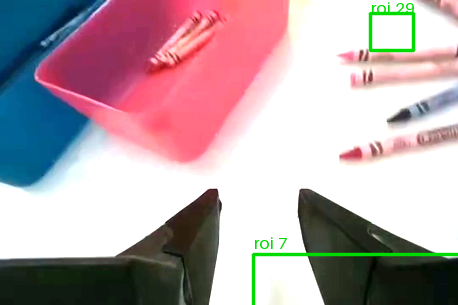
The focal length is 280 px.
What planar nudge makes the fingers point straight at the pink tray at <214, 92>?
Left by 1.0 inches / up by 1.2 inches
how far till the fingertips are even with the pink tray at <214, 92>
4.3 inches
